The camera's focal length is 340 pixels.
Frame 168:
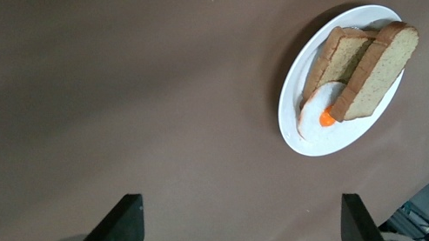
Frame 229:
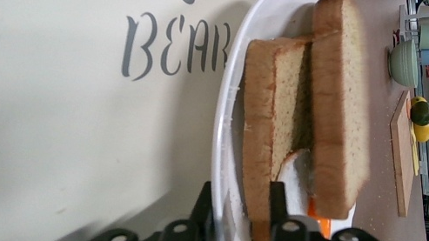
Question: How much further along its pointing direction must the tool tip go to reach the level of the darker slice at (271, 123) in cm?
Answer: roughly 2.0 cm

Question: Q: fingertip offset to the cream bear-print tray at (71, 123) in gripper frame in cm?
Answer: 5.9 cm left, 4.8 cm up, 4.0 cm back

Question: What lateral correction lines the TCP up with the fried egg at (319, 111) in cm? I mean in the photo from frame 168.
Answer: 7.9 cm right

